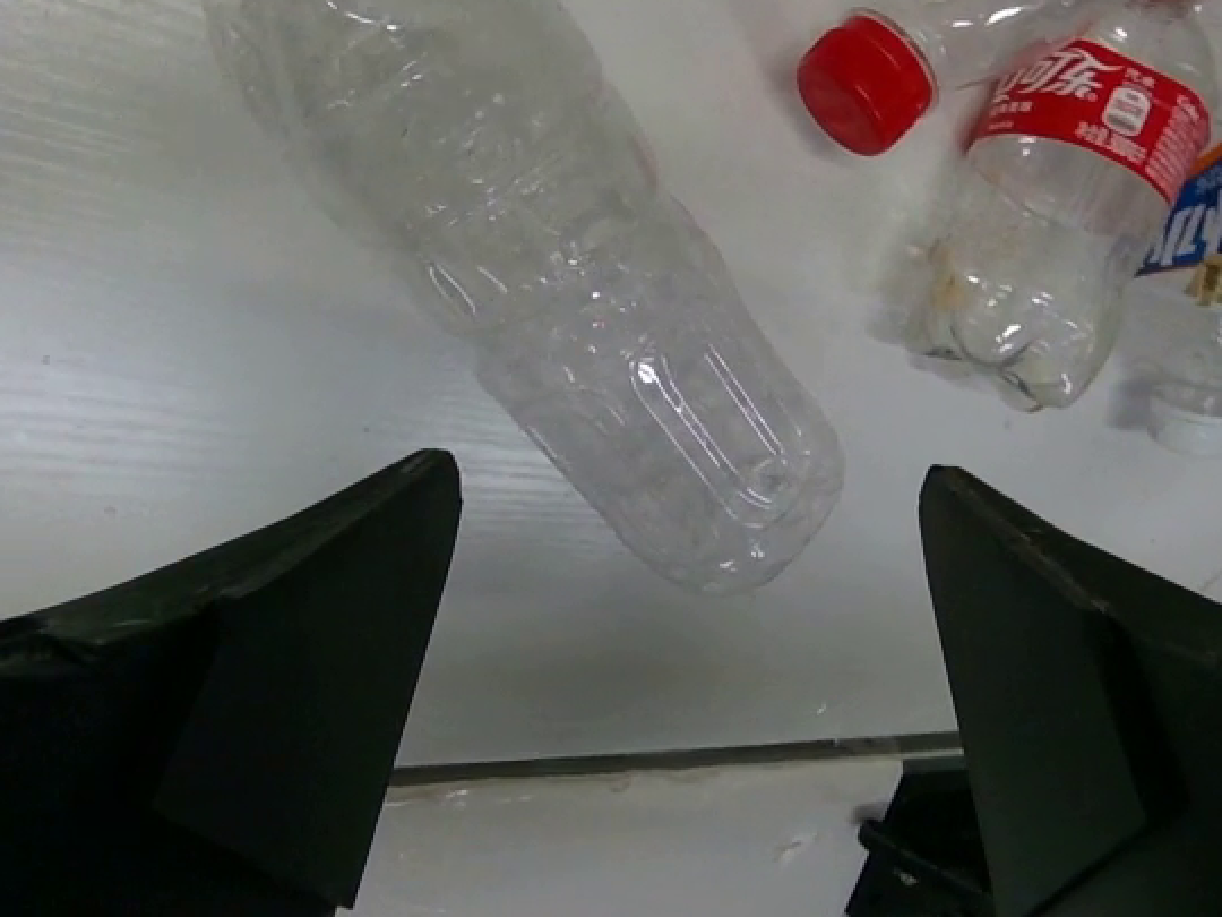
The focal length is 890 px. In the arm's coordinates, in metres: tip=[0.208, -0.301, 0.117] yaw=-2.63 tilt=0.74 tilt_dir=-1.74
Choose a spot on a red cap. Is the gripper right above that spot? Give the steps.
Red cap: at (867, 89)
Going straight down, the gripper lands at: (505, 332)
Offset right in the image ≈ 0.077 m
Offset up in the image ≈ 0.061 m
Image right, in the arm's axes = (cos(yaw), sin(yaw)) = (cos(-2.63), sin(-2.63)) = (-0.872, -0.490)
Image up, in the arm's axes = (-sin(yaw), cos(yaw)) = (0.490, -0.872)
Move = offset right × image right + offset up × image up = 0.077 × (-0.872, -0.490) + 0.061 × (0.490, -0.872) = (-0.037, -0.091) m
Target = tip + move = (0.208, -0.301) + (-0.037, -0.091) = (0.171, -0.392) m
Distance to move = √((-0.037)² + (-0.091)²) = 0.098 m
Lined up (within 0.02 m)? 0.098 ≥ 0.02, so no
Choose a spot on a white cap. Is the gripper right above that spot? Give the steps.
White cap: at (1184, 431)
Going straight down, the gripper lands at: (505, 332)
Offset right in the image ≈ 0.258 m
Offset up in the image ≈ -0.067 m
Image right, in the arm's axes = (cos(yaw), sin(yaw)) = (cos(-2.63), sin(-2.63)) = (-0.872, -0.490)
Image up, in the arm's axes = (-sin(yaw), cos(yaw)) = (0.490, -0.872)
Move = offset right × image right + offset up × image up = 0.258 × (-0.872, -0.490) + (-0.067) × (0.490, -0.872) = (-0.258, -0.068) m
Target = tip + move = (0.208, -0.301) + (-0.258, -0.068) = (-0.050, -0.369) m
Distance to move = √((-0.258)² + (-0.068)²) = 0.267 m
Lined up (within 0.02 m)? 0.267 ≥ 0.02, so no
